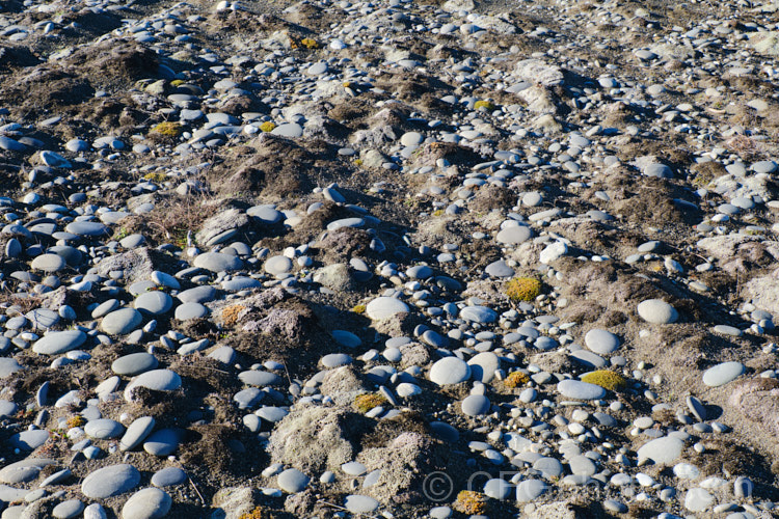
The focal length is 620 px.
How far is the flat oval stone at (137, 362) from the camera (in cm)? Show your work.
Opposite edges: (111, 370), (156, 358)
Real size ≈ 34.1 cm
Apparent size = sqrt((156 - 111)^2 + (370 - 358)^2) = 47 px
Distance from the camera = focal length * real size / apparent size = 620 * 34.1 / 47 = 449.8 cm
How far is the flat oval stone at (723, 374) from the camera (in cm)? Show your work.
Opposite edges: (702, 381), (743, 365)
Real size ≈ 32.6 cm
Apparent size = sqrt((743 - 702)^2 + (381 - 365)^2) = 44 px
Distance from the camera = focal length * real size / apparent size = 620 * 32.6 / 44 = 459.4 cm
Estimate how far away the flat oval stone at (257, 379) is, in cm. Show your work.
Opposite edges: (238, 377), (282, 379)
Real size ≈ 32.2 cm
Apparent size = sqrt((282 - 238)^2 + (379 - 377)^2) = 44 px
Distance from the camera = focal length * real size / apparent size = 620 * 32.2 / 44 = 453.7 cm
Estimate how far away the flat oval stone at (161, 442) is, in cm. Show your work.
Opposite edges: (144, 442), (180, 442)
Real size ≈ 23.2 cm
Apparent size = 180 - 144 = 36 px
Distance from the camera = focal length * real size / apparent size = 620 * 23.2 / 36 = 399.6 cm
